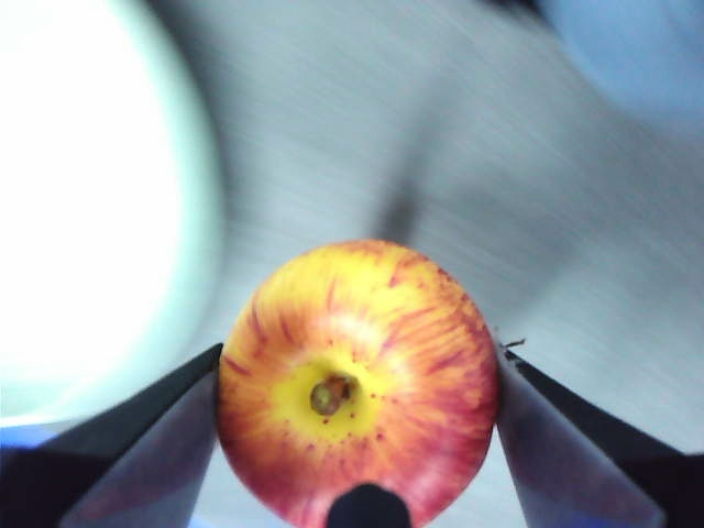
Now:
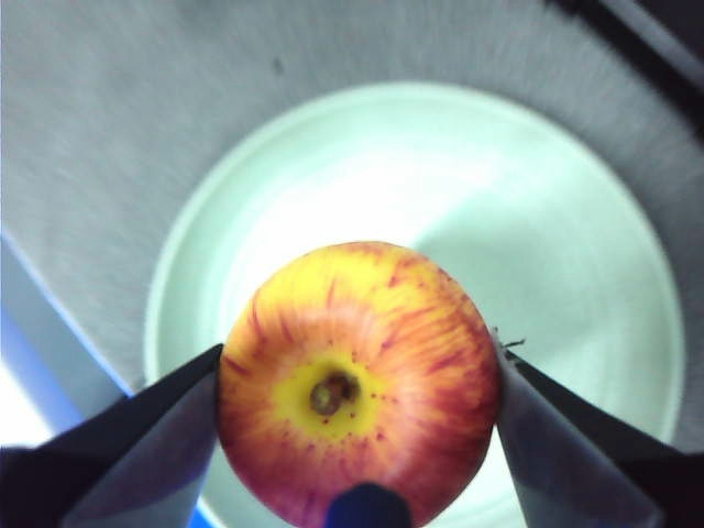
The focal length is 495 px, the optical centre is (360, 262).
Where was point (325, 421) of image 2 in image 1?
moved
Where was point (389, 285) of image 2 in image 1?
moved
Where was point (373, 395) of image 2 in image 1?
moved
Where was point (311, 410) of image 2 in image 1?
moved
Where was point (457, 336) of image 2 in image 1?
moved
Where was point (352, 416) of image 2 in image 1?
moved
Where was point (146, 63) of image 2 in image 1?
out of view
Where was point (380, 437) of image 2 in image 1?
moved
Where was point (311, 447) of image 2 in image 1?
moved
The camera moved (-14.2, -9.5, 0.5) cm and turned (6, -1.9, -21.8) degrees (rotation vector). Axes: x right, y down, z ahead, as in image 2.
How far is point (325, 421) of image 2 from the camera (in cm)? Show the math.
In image 1: it moved, so can't triangulate
Depth ≈ 10.6 cm
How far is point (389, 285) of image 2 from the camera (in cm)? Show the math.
In image 1: it moved, so can't triangulate
Depth ≈ 10.7 cm
